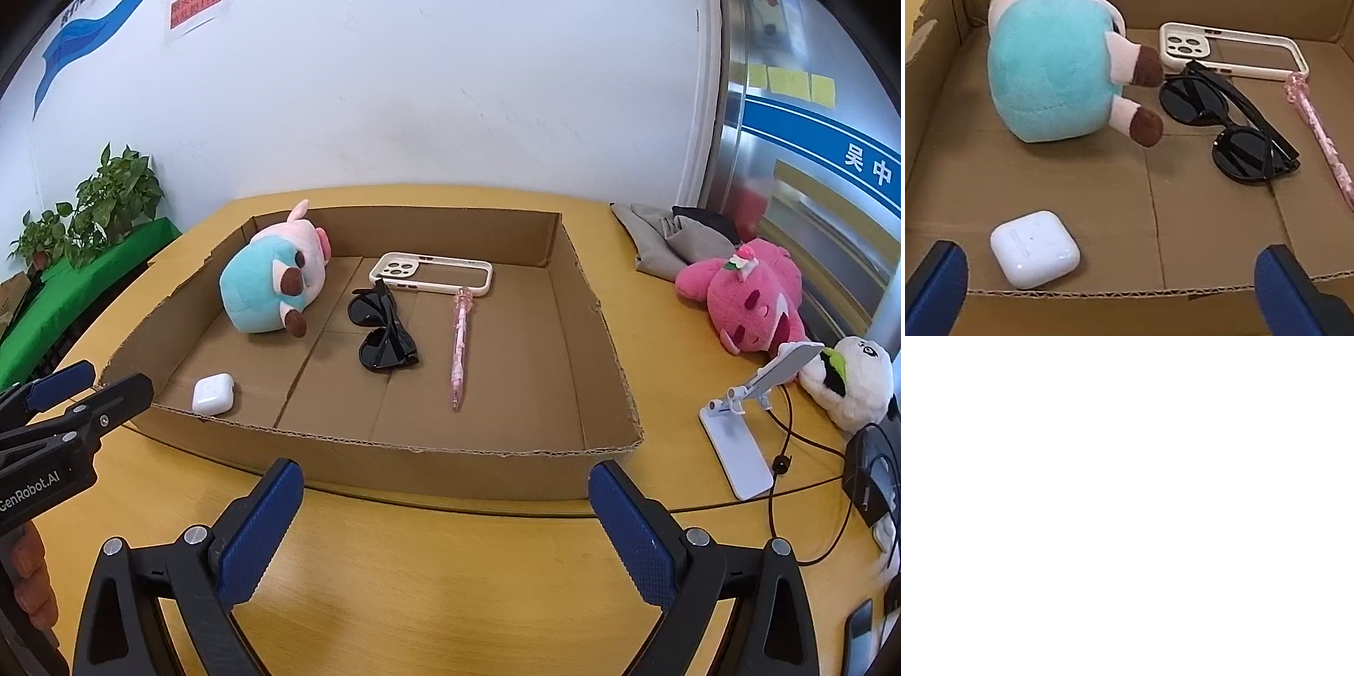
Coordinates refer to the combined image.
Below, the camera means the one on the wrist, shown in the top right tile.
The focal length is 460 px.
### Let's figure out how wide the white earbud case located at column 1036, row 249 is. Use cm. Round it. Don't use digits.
four centimetres

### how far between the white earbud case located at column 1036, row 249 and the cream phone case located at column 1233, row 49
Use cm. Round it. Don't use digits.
thirty centimetres

